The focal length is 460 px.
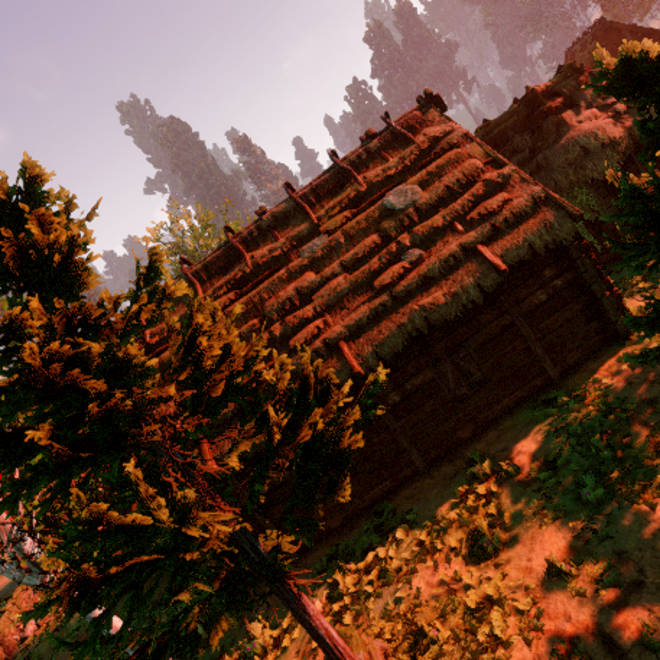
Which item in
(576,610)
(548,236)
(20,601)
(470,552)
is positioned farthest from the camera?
(20,601)

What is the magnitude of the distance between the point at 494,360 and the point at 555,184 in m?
8.01

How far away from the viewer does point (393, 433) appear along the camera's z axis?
11.6 meters

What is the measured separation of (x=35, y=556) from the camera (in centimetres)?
1068

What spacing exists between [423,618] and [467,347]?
598cm

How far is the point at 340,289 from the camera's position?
1181cm

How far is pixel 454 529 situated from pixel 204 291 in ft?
30.6

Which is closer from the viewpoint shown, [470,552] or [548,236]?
[470,552]

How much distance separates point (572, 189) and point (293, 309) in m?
10.4

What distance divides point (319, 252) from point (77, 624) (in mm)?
17485

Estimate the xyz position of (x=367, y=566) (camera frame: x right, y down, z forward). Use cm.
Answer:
(81, 490, 979)

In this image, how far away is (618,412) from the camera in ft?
29.5

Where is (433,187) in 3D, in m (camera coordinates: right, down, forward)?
(2.78, -3.81, 11.94)

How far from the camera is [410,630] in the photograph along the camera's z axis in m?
7.60

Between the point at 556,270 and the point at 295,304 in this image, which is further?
the point at 295,304

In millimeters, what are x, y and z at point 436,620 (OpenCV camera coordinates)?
(1731, 4625, 7500)

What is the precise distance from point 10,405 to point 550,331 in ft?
35.0

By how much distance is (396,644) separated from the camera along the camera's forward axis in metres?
7.58

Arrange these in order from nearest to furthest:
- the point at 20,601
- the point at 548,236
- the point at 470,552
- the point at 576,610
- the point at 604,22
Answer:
the point at 576,610 < the point at 470,552 < the point at 548,236 < the point at 20,601 < the point at 604,22

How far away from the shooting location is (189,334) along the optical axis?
6.60 meters

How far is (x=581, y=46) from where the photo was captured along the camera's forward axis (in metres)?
34.8

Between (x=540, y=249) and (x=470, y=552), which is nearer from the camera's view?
(x=470, y=552)

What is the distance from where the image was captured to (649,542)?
21.8ft
